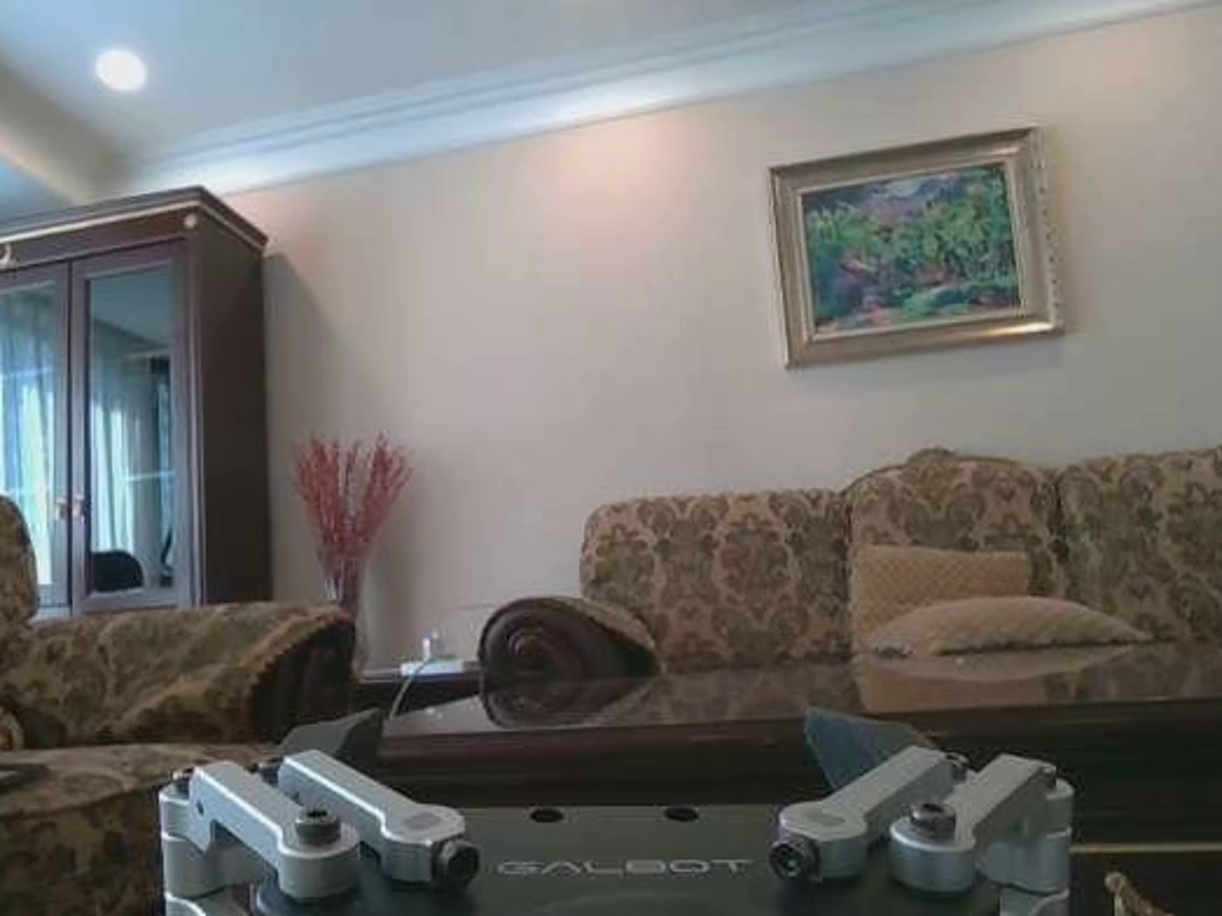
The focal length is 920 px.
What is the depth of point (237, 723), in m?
1.44
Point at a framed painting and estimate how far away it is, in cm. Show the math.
Position in the image: (912, 246)
Edges: (779, 263), (1048, 230)
Size in pixels = √((1048 − 779)² + (263 − 230)²) = 271 px
Actual size ≈ 77.4 cm
Depth = focal length × actual size / size in pixels = 920 × 77.4 / 271 = 262.8 cm
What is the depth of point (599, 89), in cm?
308.9
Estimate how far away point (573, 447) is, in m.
2.97
